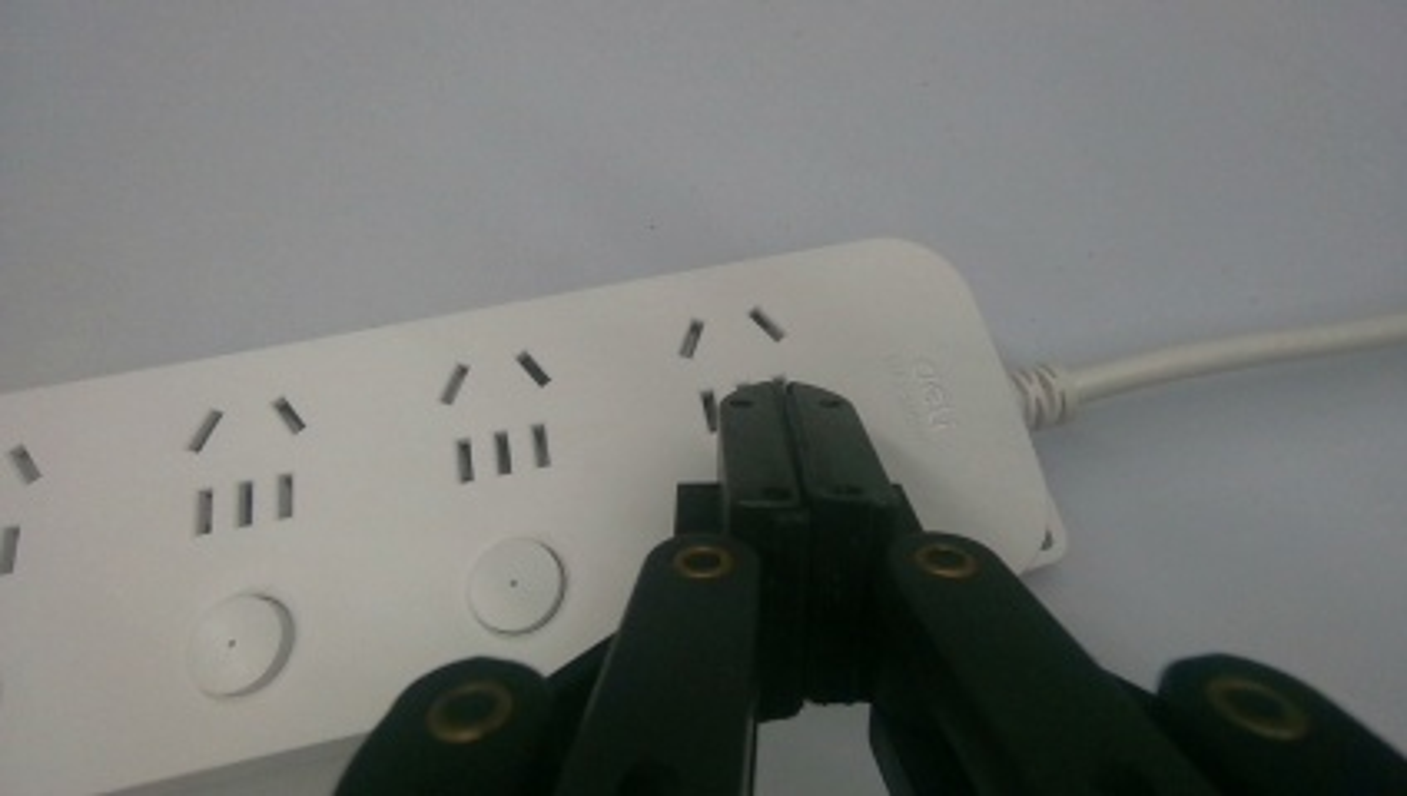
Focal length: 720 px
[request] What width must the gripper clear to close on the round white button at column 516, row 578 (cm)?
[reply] 1.4 cm.
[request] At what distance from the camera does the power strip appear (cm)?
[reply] 11.5 cm.
